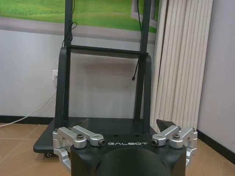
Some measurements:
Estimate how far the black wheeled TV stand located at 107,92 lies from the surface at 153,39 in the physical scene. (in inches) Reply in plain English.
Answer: Measured in 3D, the distance from the surface at 153,39 to the black wheeled TV stand located at 107,92 is 21.7 in.
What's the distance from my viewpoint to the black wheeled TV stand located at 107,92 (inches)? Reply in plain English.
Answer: The distance between the lens and the black wheeled TV stand located at 107,92 is 45.0 in.
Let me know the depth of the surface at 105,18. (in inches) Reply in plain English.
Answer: The camera is separated from the surface at 105,18 by 41.7 in.
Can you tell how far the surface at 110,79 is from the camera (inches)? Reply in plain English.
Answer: The distance between the lens and the surface at 110,79 is 44.5 in.
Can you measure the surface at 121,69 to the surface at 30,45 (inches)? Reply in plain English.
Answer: As the crow flies, the surface at 121,69 to the surface at 30,45 is 27.1 in.
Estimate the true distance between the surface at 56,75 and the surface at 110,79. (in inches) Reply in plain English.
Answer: Measured in 3D, the distance from the surface at 56,75 to the surface at 110,79 is 16.0 in.
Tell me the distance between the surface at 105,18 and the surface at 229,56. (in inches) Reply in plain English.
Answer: In the real scene, the surface at 105,18 and the surface at 229,56 are separated by 33.9 in, point to point.
